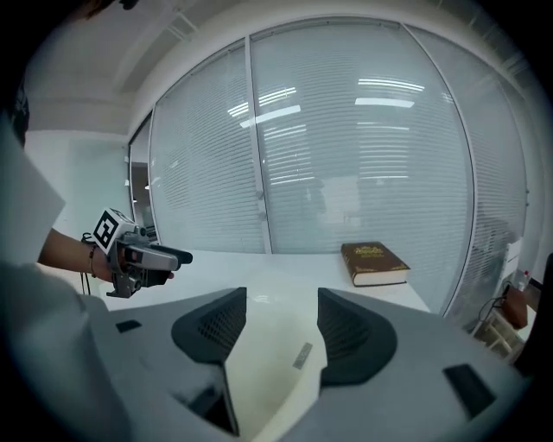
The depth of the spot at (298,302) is 29 centimetres.
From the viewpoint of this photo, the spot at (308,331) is 20 centimetres away.
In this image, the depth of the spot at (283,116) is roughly 49 centimetres.
